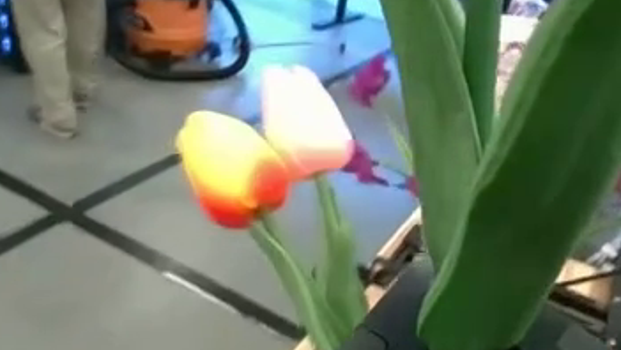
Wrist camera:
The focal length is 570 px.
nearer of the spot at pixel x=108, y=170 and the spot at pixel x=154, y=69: The spot at pixel x=108, y=170
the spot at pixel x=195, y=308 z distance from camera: 1.93 metres
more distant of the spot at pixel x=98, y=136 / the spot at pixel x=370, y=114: The spot at pixel x=370, y=114
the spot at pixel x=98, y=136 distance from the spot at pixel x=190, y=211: 0.71 metres
